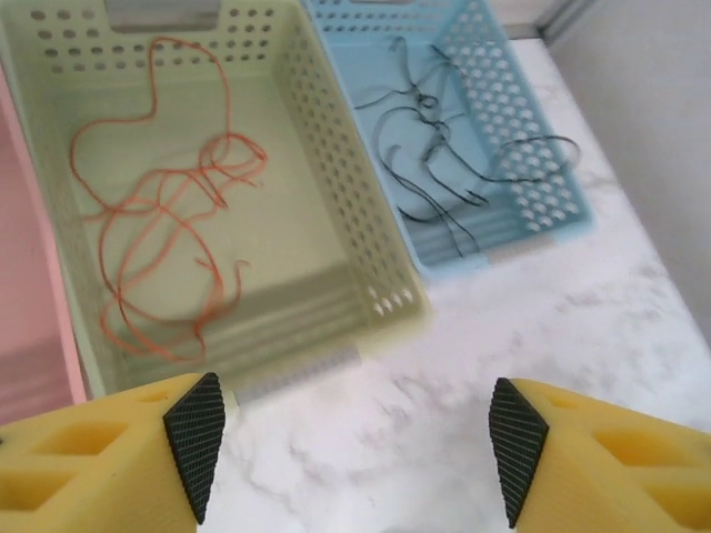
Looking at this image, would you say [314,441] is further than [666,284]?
No

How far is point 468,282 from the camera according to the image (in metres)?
0.428

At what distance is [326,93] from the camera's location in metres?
0.349

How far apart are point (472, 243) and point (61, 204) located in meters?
0.349

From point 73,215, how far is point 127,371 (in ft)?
0.369

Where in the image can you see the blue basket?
[522, 239]

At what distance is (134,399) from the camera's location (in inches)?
3.08

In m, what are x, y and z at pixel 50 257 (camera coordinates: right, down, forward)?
(-0.162, -0.005, 0.230)

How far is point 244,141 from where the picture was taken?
382mm

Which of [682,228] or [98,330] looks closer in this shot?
[98,330]

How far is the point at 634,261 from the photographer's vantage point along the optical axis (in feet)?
1.739

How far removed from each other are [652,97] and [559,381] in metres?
0.411

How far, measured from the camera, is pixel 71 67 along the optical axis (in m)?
0.321

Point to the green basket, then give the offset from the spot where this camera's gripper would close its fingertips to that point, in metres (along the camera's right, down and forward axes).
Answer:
(332, 188), offset (-0.019, -0.097, 0.279)

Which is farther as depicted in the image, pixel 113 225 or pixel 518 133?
pixel 518 133

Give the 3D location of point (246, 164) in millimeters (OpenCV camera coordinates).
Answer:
(-93, -88, 376)

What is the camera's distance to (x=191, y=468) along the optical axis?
0.270 ft

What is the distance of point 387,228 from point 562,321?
254 millimetres

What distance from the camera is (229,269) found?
1.131 ft
